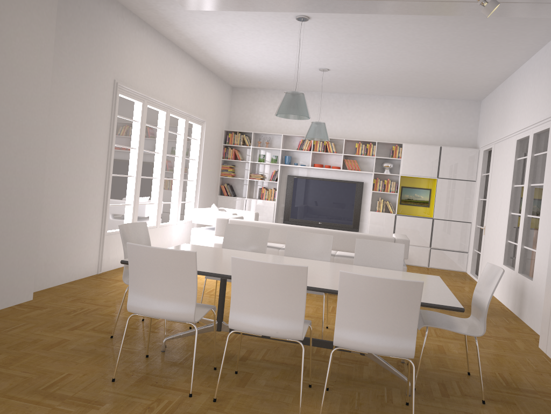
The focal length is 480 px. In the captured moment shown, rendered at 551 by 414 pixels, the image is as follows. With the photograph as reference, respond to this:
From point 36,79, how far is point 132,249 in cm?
248

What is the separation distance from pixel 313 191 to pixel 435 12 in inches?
228

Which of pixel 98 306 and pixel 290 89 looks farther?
pixel 290 89

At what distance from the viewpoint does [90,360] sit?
3.42 m

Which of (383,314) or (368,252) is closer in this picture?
(383,314)

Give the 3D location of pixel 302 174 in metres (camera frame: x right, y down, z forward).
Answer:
(0.60, -0.49, 10.53)

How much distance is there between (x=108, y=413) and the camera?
107 inches

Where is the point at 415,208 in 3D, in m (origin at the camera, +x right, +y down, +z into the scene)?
(2.94, 0.25, 10.04)

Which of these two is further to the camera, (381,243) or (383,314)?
(381,243)

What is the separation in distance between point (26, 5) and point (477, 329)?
15.4ft

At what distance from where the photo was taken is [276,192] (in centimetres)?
1040

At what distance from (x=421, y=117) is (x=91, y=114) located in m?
6.89

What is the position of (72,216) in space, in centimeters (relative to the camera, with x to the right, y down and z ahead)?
(-237, 23, 559)

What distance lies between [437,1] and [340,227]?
20.3 ft

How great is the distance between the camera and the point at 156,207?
7.76m

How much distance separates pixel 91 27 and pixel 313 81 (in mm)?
4940

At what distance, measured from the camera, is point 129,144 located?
678cm

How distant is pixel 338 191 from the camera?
1029 centimetres

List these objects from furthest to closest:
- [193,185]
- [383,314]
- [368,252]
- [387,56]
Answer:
[193,185] → [387,56] → [368,252] → [383,314]

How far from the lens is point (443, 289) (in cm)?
361

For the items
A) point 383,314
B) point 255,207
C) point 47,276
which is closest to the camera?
point 383,314

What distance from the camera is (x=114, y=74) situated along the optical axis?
6.14 metres

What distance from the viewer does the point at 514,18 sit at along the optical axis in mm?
5369
